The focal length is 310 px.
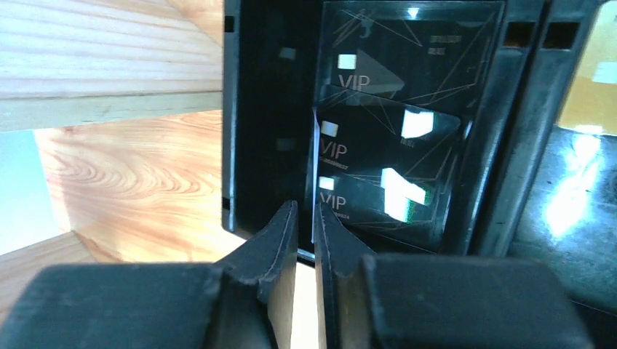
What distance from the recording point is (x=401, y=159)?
0.624 feet

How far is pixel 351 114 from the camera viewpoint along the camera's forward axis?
200mm

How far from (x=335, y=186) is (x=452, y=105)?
8.9 centimetres

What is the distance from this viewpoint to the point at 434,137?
0.178 metres

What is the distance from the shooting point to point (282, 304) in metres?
0.085

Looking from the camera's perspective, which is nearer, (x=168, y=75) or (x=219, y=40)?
(x=168, y=75)

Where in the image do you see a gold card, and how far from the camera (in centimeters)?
[583,87], 14.1 centimeters

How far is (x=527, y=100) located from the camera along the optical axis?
0.494 feet

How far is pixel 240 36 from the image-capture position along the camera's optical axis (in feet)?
0.460

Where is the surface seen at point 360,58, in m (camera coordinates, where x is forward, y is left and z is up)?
(0.189, -0.034, 0.069)

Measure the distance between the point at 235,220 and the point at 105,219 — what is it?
332 mm

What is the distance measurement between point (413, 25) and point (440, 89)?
1.52 inches

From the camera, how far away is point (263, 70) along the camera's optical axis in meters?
0.158

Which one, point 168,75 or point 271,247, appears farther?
point 168,75

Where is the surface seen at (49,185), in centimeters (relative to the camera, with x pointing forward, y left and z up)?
(47.4, 39.3, -1.9)

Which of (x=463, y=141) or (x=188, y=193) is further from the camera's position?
(x=188, y=193)

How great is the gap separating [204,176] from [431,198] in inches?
7.85

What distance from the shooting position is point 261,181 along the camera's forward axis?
6.98 inches
